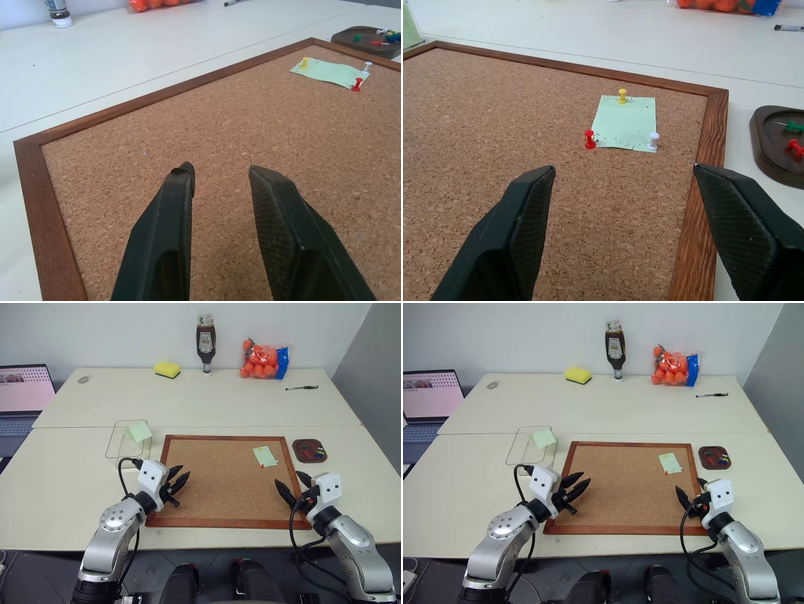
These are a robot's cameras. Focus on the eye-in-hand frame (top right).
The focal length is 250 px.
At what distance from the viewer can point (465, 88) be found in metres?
0.248

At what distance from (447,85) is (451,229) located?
0.182 metres

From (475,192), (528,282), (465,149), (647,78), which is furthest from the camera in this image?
(647,78)

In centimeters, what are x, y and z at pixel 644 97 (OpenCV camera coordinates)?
(4.2, -5.0, 23.1)

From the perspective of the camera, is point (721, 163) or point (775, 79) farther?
point (775, 79)

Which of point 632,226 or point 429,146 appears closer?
point 632,226

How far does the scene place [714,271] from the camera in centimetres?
11.2

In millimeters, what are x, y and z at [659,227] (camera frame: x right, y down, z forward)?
(32, 41, 131)

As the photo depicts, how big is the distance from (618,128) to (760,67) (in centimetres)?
24.5

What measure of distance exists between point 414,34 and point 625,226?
1.436 feet

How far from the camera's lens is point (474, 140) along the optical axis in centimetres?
18.6

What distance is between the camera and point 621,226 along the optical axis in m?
0.132

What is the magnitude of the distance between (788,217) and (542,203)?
2.81 inches

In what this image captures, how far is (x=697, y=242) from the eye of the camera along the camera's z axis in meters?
0.122

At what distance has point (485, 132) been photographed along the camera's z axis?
19.4 centimetres

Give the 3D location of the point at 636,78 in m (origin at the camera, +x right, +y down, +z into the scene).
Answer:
(0.040, -0.075, 0.257)

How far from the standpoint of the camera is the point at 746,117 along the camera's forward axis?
0.228 meters

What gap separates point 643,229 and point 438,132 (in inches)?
6.86

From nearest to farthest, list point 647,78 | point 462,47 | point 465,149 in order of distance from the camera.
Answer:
point 465,149 < point 647,78 < point 462,47

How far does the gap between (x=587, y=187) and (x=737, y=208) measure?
3.68 inches

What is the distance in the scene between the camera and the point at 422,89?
248mm

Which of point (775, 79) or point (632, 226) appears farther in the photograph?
point (775, 79)

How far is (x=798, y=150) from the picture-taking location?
175 millimetres
